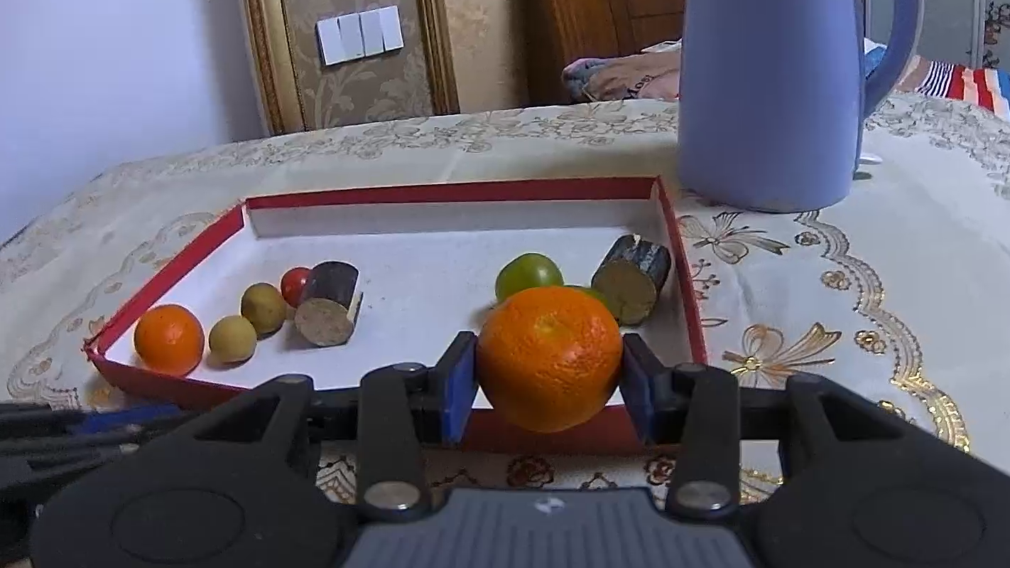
Picture this frame reflected across its horizontal center line. On which side of the tall lavender-blue plastic kettle, right or left, does the orange near <548, 352> land?
Left.

If this photo were mirrored horizontally, which would appear on the right, the orange near <548, 352> or the tall lavender-blue plastic kettle?
The orange.

To centre the cream embroidered cloth near <962, 291>, which direction would be counterproductive to pan, left or right?
Left.

Rebuilding this photo as paper cutout layers, should the orange near <548, 352> be placed behind the tall lavender-blue plastic kettle?
No.

Would the tall lavender-blue plastic kettle lead if the tall lavender-blue plastic kettle and the orange near <548, 352> got reeled in toward the camera together?
No.

